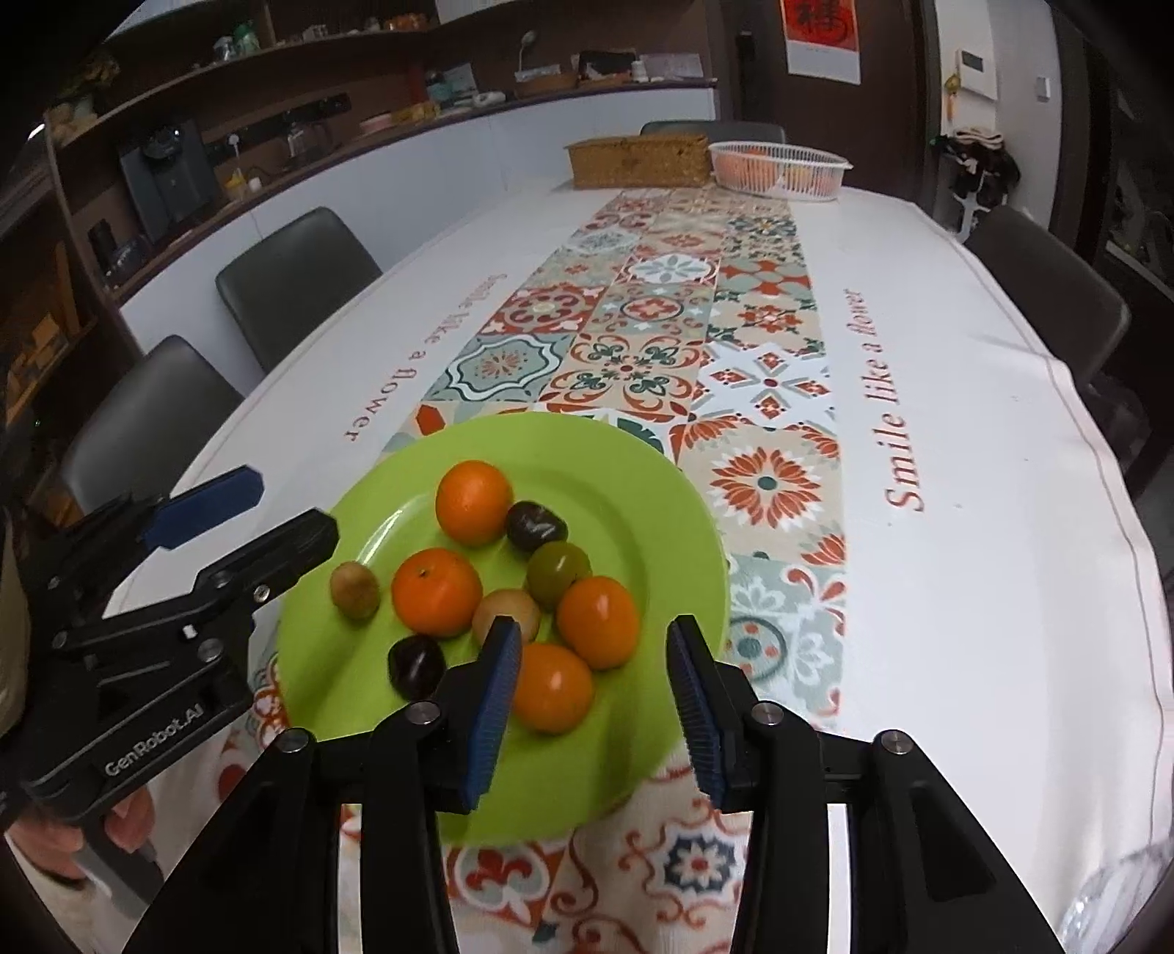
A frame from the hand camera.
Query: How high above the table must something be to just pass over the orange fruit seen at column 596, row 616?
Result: 3.5 cm
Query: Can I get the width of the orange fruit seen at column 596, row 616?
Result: 3.4 cm
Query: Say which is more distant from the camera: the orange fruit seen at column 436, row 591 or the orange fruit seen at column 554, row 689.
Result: the orange fruit seen at column 436, row 591
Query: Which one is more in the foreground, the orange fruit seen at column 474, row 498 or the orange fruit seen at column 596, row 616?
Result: the orange fruit seen at column 596, row 616
